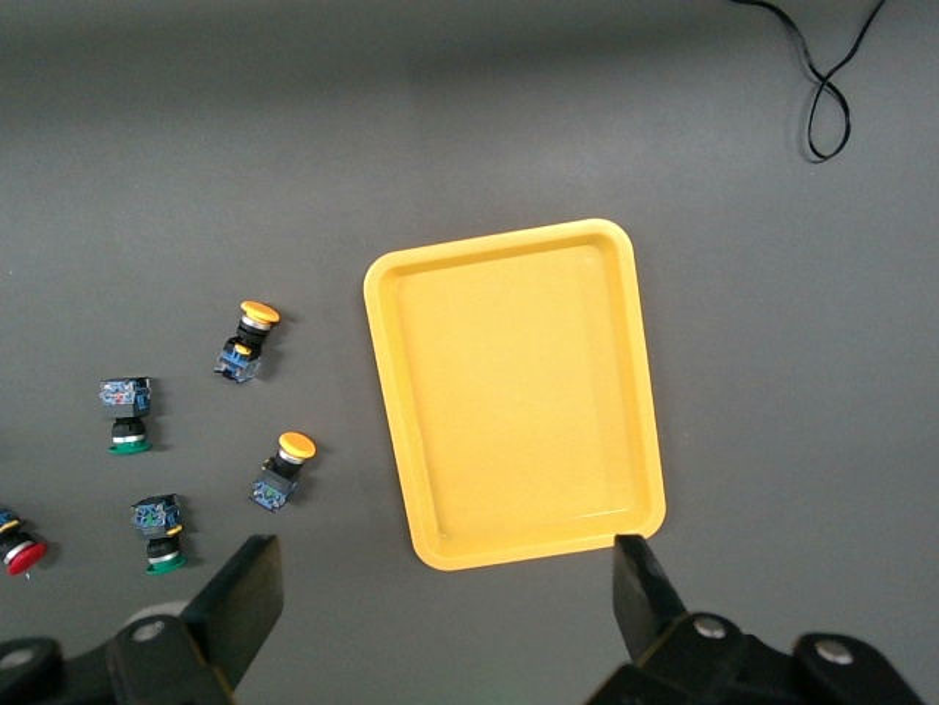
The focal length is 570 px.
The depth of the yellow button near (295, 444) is 59 cm.
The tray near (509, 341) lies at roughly 59 cm from the camera.
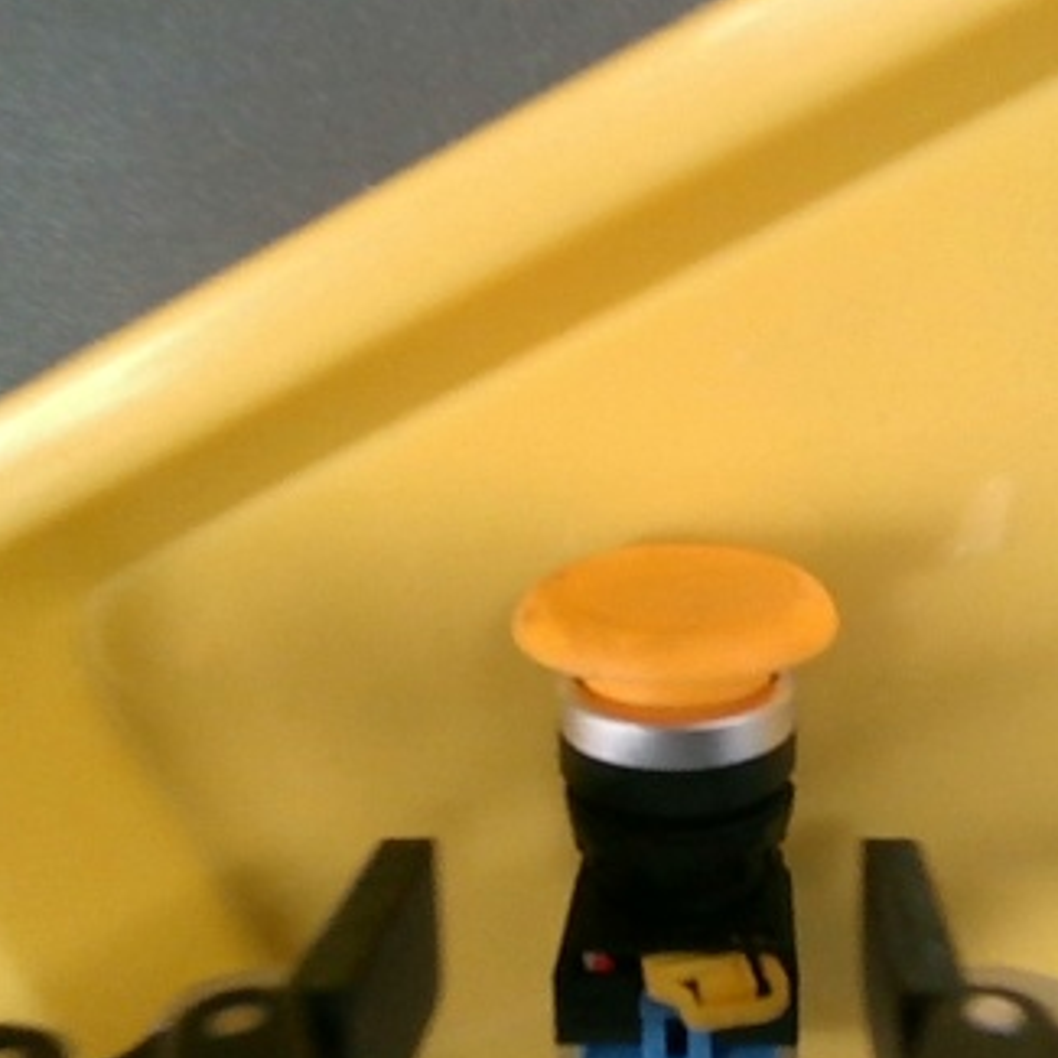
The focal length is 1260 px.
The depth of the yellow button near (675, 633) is 14 cm.
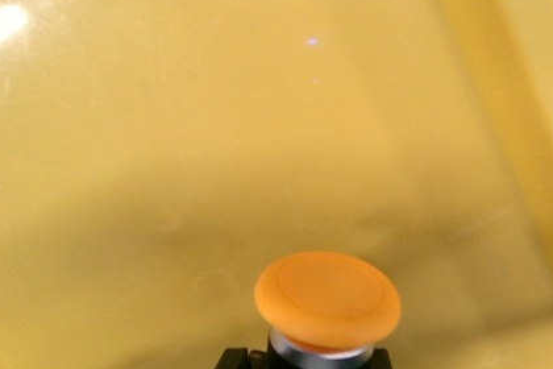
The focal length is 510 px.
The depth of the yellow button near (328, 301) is 13 cm.
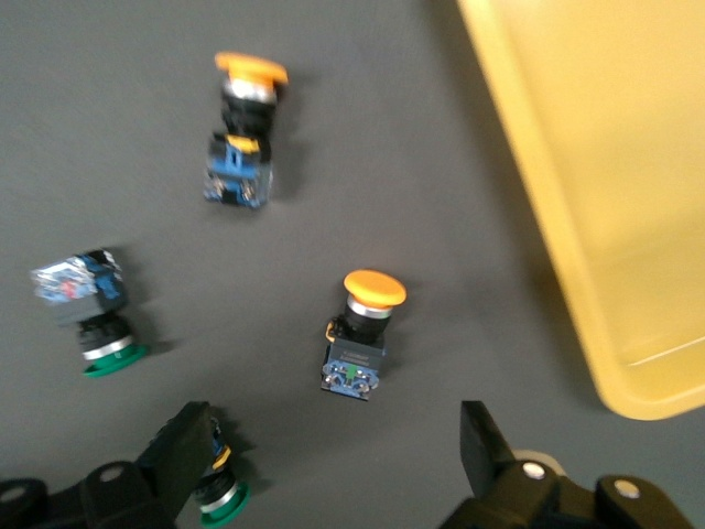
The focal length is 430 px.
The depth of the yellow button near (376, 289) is 26 cm.
